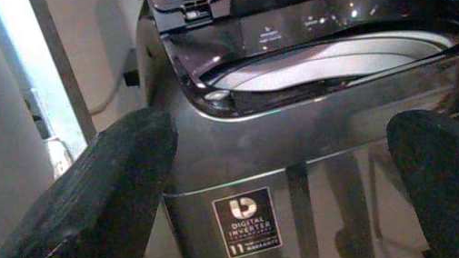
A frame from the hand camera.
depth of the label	0.333m.
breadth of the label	0.049m.
